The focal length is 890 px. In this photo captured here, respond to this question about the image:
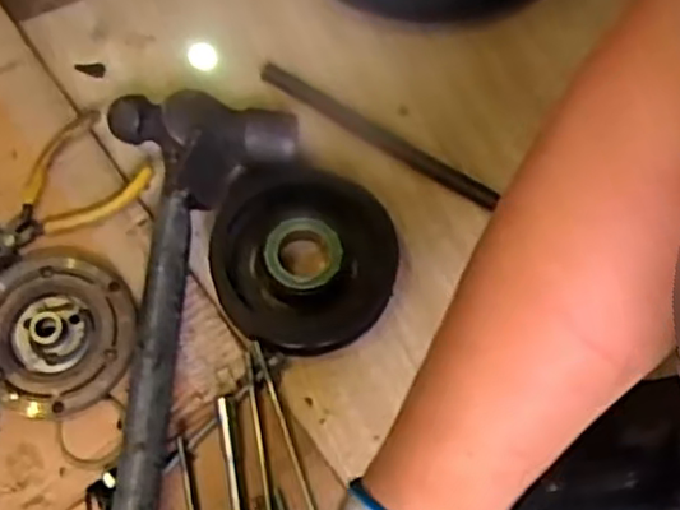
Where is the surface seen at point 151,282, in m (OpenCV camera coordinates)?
(-0.111, 0.016, 0.520)

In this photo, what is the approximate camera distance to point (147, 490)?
47.9 cm

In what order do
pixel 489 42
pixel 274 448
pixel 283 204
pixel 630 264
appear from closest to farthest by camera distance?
pixel 630 264
pixel 274 448
pixel 283 204
pixel 489 42

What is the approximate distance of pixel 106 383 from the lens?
0.518 m

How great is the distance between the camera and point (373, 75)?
2.045 feet

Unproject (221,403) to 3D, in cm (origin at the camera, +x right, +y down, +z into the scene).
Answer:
(-6.8, 8.6, 51.1)

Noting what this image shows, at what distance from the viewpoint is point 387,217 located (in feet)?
1.894

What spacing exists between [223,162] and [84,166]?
0.089 m

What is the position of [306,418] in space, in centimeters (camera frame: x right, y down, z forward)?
(-2.0, 9.9, 53.5)

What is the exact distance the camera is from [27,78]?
58.3 centimetres

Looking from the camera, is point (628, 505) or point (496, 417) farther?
point (628, 505)

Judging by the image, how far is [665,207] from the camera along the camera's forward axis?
304 millimetres

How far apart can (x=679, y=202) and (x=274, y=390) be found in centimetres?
29.2

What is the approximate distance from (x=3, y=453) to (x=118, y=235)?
0.481 ft

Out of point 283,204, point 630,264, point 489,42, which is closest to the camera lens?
point 630,264

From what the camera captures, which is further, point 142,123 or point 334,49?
point 334,49

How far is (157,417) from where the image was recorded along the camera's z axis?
49.4 cm

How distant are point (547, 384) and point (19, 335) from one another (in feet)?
1.087

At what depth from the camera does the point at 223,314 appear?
1.785 ft

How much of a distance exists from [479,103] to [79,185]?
0.922ft

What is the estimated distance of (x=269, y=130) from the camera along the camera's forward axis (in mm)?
562

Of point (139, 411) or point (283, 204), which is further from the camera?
point (283, 204)

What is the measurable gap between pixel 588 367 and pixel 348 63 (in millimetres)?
353
